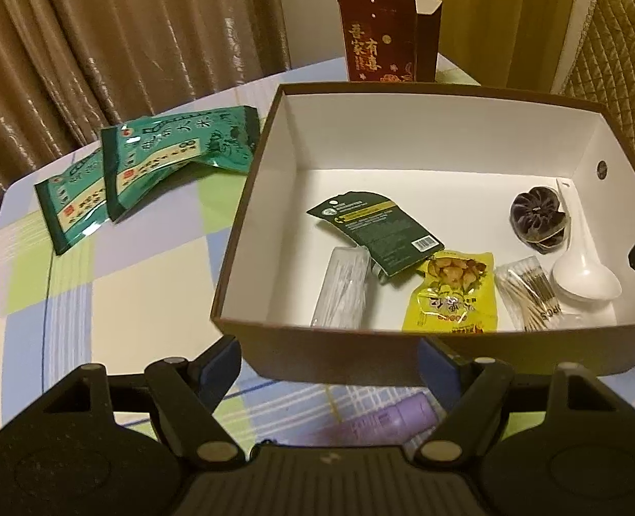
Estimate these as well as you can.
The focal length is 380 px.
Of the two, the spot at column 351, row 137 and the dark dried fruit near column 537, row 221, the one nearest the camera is the dark dried fruit near column 537, row 221.
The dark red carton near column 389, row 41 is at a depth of 40.1 centimetres.
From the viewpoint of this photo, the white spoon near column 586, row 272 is 31.6 centimetres away.
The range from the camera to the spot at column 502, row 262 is 33.8 centimetres.
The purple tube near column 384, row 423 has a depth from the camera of 25.4 centimetres.
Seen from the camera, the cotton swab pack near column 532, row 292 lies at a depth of 28.8 centimetres.
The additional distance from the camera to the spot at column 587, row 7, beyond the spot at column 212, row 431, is 50.8 centimetres.
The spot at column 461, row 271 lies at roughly 32.1 centimetres from the camera.
